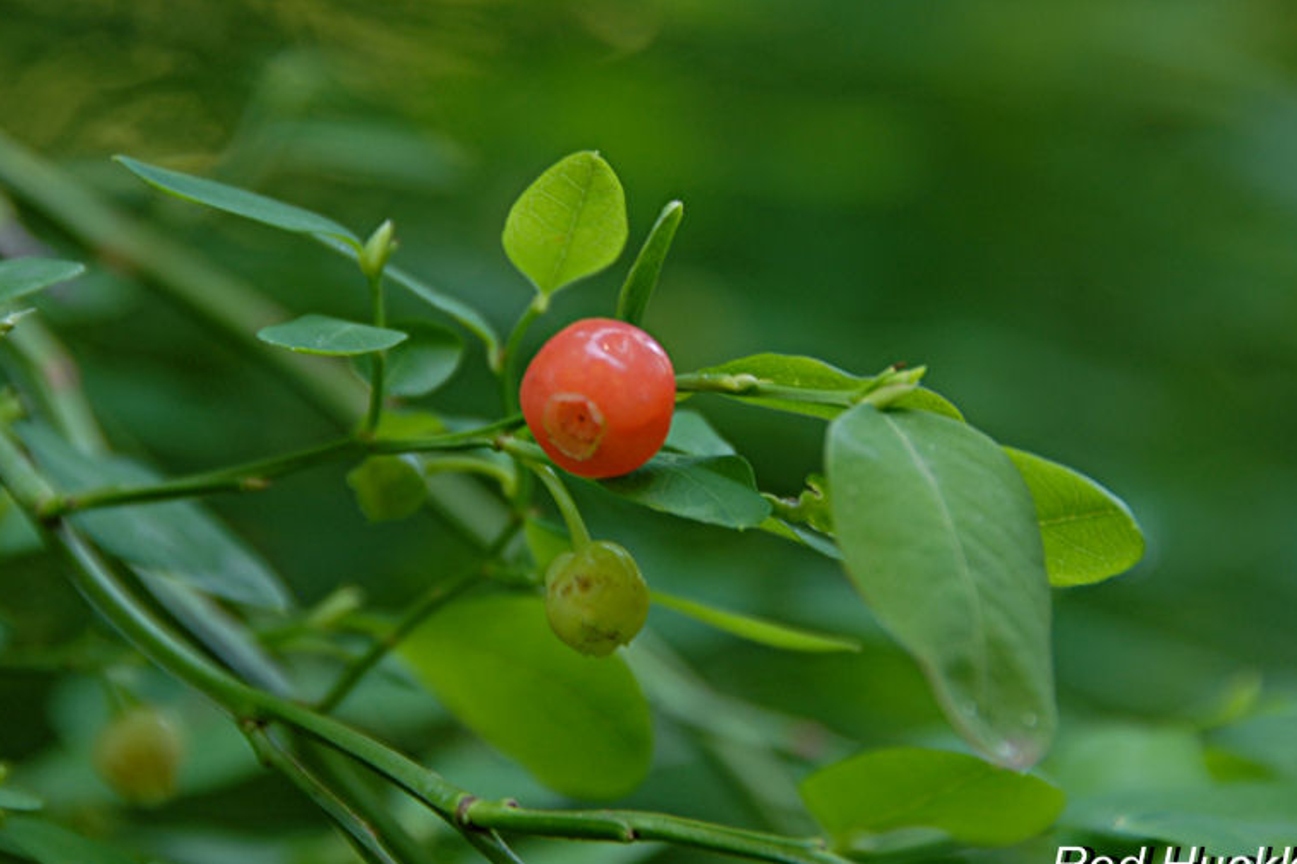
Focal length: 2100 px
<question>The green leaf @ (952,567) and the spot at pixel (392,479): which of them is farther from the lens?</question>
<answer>The spot at pixel (392,479).</answer>
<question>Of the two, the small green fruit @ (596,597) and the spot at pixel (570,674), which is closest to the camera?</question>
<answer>The small green fruit @ (596,597).</answer>
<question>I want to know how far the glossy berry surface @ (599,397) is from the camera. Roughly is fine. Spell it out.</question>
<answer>Eleven centimetres.</answer>
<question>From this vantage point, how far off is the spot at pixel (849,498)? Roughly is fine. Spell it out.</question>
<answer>Ten centimetres.</answer>
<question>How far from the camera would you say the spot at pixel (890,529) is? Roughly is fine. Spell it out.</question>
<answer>Ten centimetres.</answer>
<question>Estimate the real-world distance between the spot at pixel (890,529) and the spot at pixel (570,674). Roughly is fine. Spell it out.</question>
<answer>Five centimetres.</answer>
